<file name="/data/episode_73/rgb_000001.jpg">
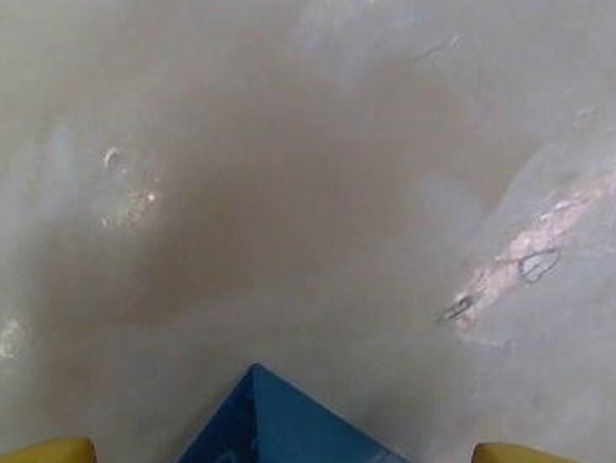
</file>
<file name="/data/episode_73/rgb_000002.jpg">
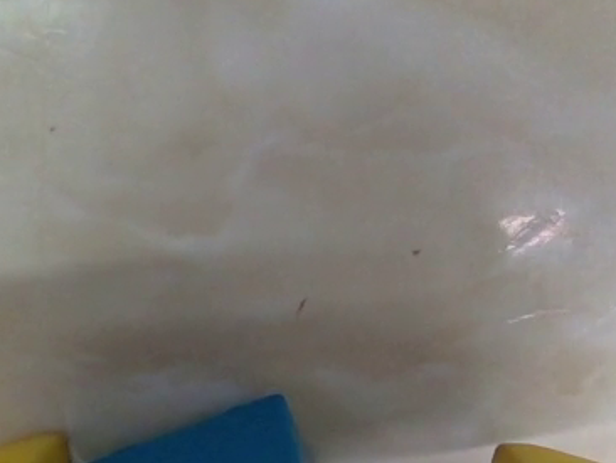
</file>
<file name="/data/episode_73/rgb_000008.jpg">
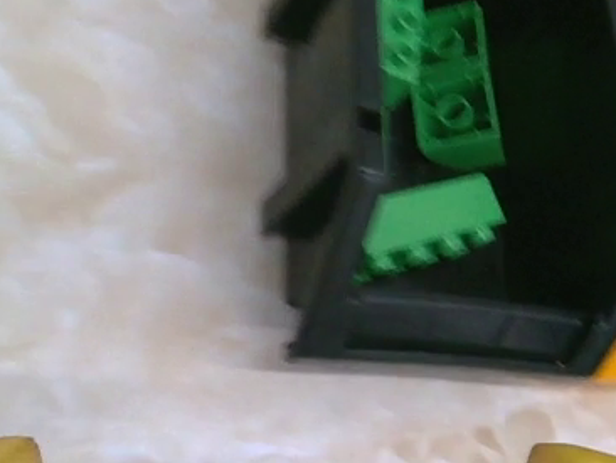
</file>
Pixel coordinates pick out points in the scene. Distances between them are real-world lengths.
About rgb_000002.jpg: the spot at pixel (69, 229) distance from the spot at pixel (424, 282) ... 4.6 centimeters
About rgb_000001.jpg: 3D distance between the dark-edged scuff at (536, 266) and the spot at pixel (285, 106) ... 5.0 centimeters
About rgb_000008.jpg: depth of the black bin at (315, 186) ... 20.3 centimeters
